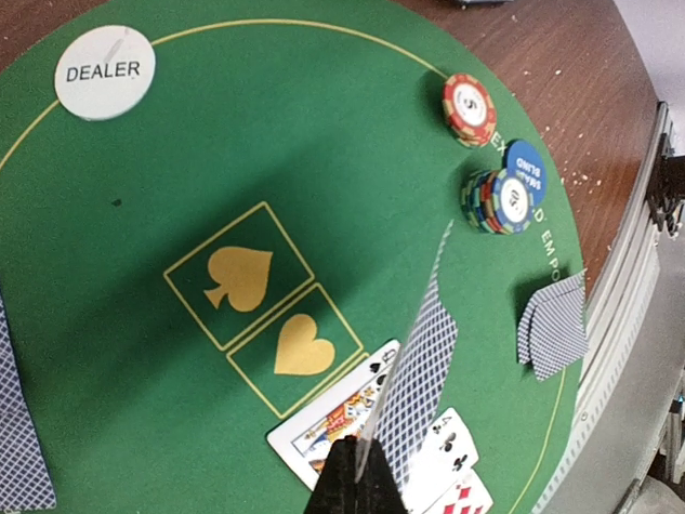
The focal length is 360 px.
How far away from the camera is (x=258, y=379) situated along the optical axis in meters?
0.158

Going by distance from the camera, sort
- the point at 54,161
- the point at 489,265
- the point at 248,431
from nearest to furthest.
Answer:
the point at 54,161
the point at 248,431
the point at 489,265

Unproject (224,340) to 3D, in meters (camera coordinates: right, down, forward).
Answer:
(-0.052, 0.036, 0.152)

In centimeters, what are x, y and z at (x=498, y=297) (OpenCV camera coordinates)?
(10.3, 2.6, 22.4)

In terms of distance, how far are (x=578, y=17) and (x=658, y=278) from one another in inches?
14.67

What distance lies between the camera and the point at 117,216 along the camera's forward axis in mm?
132

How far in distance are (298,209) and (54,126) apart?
12.0 centimetres

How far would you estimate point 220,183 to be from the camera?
15.1 cm

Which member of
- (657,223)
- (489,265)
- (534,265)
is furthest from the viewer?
(657,223)

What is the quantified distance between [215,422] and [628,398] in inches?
19.36

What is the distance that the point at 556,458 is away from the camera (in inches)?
10.60

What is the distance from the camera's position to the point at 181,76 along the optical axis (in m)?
0.141

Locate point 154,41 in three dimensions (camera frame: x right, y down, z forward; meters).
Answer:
(-0.087, -0.100, 0.133)

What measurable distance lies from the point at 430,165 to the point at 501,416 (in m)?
0.184

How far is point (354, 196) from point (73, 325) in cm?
14.4

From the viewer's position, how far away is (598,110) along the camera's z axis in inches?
12.09

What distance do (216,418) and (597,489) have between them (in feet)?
1.654

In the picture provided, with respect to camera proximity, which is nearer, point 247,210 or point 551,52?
point 247,210

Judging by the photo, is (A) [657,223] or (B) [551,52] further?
(A) [657,223]

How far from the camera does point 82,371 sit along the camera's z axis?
12.4 centimetres

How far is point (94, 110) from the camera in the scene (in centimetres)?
12.3

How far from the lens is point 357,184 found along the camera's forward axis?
0.179 meters

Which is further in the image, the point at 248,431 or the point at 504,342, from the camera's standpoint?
the point at 504,342
